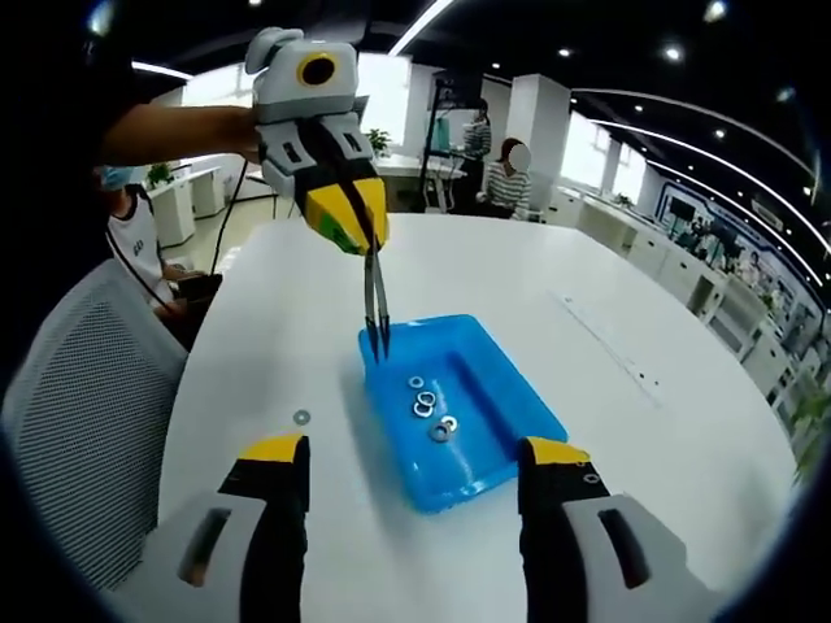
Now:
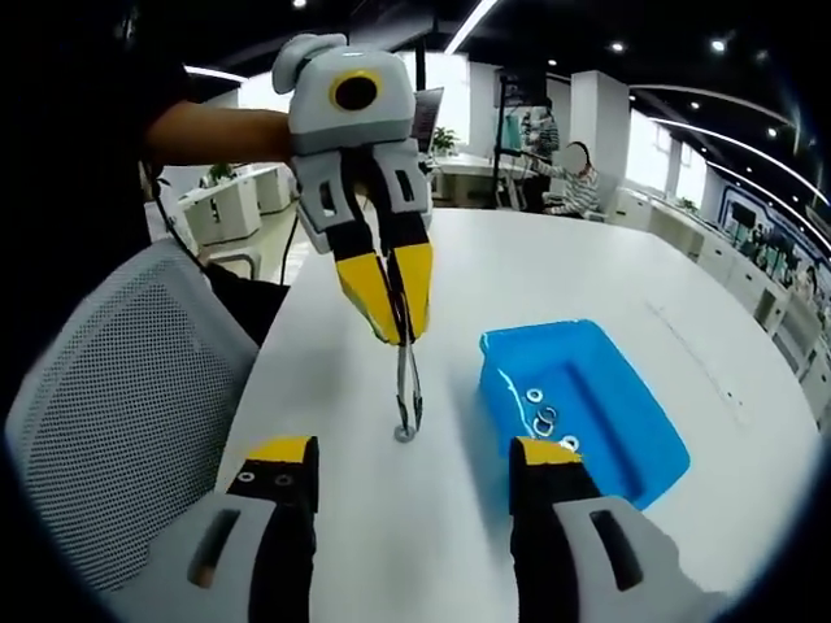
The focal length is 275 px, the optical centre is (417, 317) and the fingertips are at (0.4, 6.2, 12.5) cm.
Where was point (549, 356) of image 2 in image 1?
[429, 347]
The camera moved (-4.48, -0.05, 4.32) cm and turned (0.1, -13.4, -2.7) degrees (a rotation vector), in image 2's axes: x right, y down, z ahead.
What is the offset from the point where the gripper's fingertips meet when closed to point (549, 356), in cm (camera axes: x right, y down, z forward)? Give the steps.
Match in image 1: (429, 347)
Lens distortion: too large to triangulate
Estimated depth ≈ 23.5 cm
Right of the camera ≈ 12.4 cm
Down from the camera ≈ 3.7 cm
Offset = (right, down, depth) - fingertips = (12.4, 3.7, 23.5) - (0.4, 6.2, 12.5) = (12.0, -2.5, 11.0) cm
Would closing now pinch that exact spot? no
